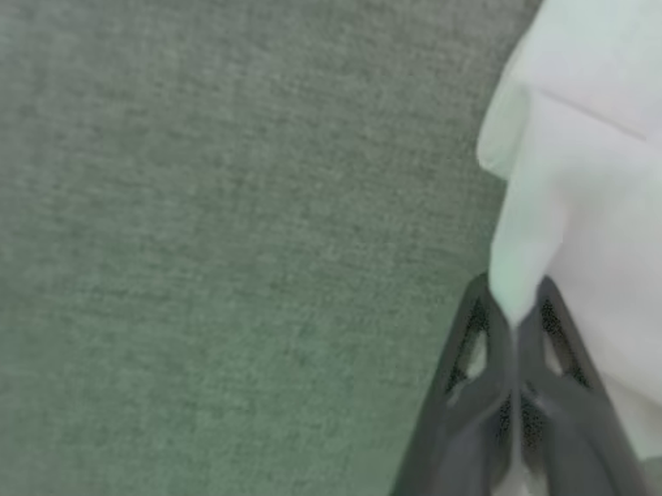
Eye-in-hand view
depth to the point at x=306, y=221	4.4in
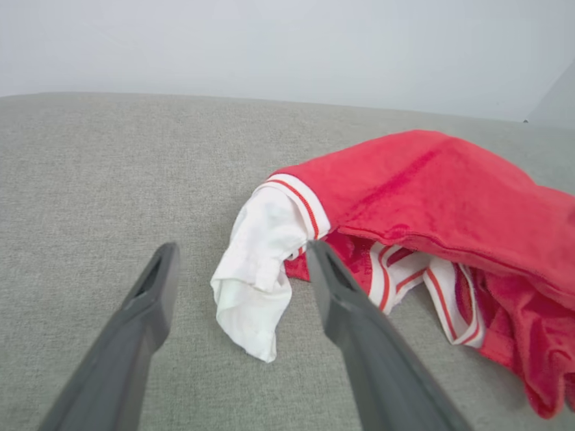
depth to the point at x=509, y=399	8.9in
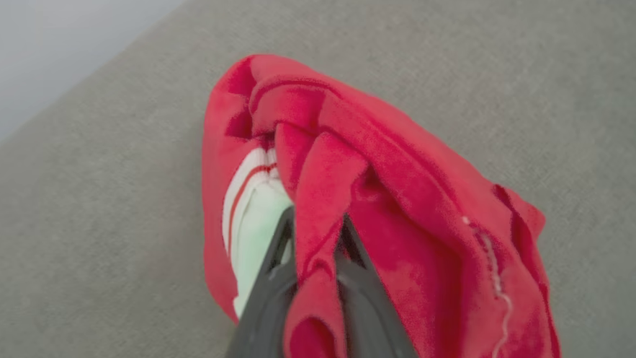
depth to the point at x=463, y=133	10.8in
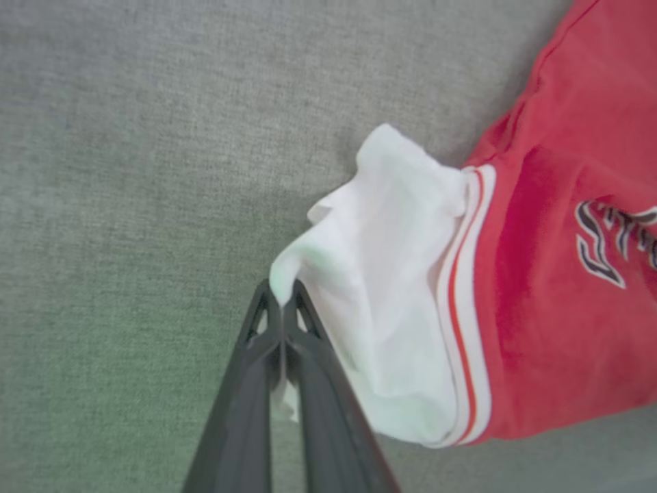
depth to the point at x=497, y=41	6.6in
